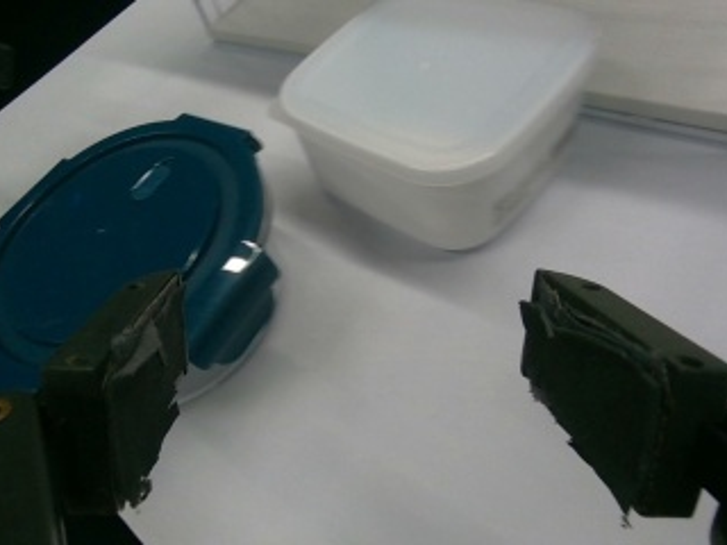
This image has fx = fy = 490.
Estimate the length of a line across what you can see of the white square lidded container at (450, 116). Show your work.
True size ≈ 12.8 cm
Edge pixels: (327, 39), (554, 158)
Apparent size = √((554 − 327)² + (158 − 39)²) = 256 px
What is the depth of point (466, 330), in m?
0.217
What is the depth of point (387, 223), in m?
0.255
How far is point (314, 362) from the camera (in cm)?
23.2
